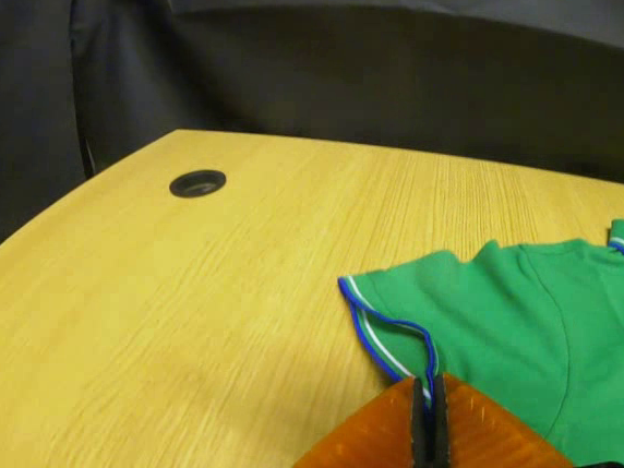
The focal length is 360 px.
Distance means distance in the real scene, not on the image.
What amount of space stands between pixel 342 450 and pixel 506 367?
89 millimetres

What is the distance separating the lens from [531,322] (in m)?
0.140

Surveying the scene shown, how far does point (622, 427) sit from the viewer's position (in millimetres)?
84

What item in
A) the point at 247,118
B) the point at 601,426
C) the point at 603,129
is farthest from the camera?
the point at 247,118

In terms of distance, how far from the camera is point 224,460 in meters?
0.122

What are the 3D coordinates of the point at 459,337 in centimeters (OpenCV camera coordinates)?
(6.5, 5.5, 14.2)

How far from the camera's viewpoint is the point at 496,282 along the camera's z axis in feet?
0.539

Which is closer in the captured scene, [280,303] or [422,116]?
[280,303]

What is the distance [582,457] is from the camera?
3.18 inches

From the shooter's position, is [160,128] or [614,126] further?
[160,128]

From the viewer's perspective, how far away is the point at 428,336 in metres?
0.140

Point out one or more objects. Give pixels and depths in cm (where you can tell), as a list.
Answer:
- desk (117,331)
- sleeve (388,331): 15.2 cm

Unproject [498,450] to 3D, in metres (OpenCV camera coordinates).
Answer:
(0.044, 0.067, 0.067)

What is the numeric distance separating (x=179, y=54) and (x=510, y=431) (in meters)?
0.467

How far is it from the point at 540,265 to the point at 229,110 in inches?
13.96

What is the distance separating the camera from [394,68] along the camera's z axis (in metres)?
0.286

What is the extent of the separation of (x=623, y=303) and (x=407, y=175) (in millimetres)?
210

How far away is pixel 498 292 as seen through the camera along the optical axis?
160 mm
